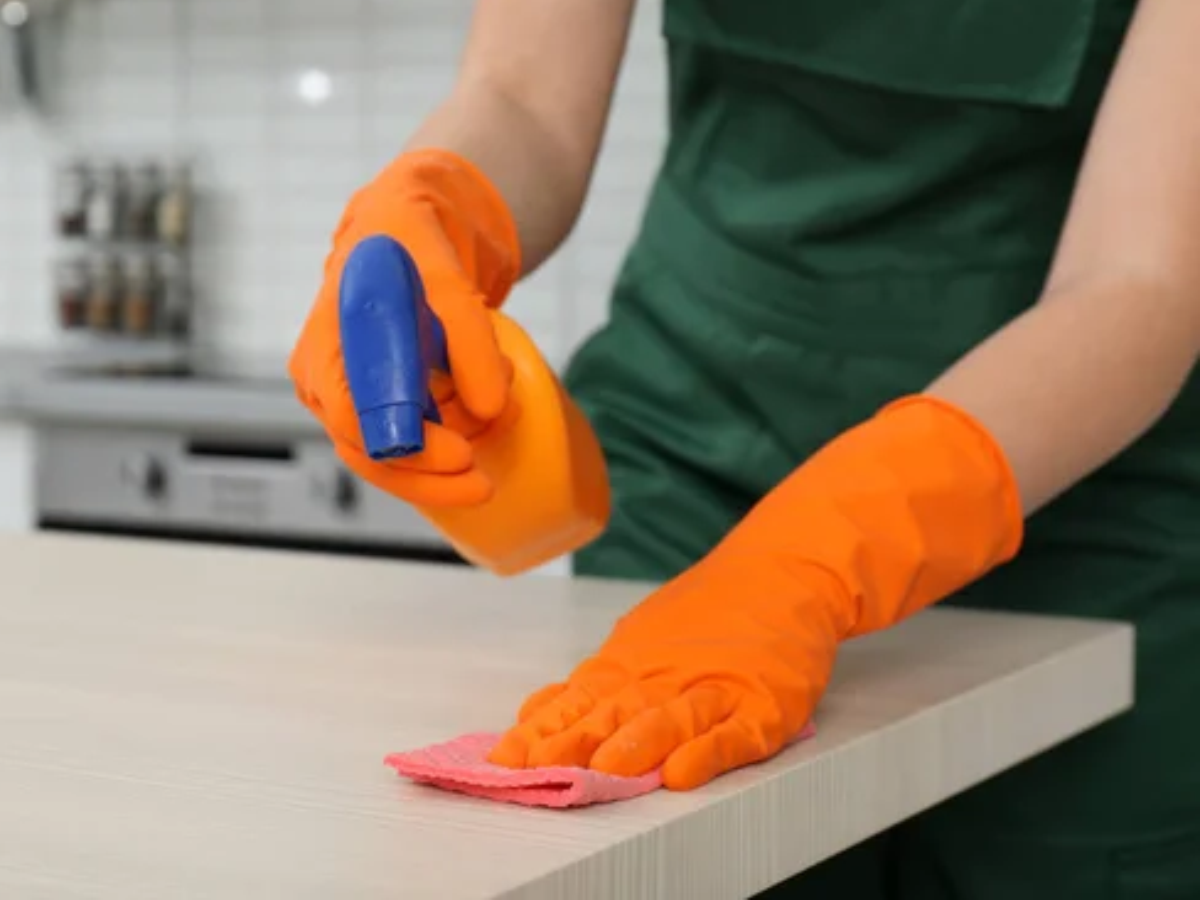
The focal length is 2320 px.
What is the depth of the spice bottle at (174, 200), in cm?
318.2
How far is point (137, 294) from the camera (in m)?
3.199
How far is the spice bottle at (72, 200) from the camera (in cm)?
319.9
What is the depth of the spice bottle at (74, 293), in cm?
322.7
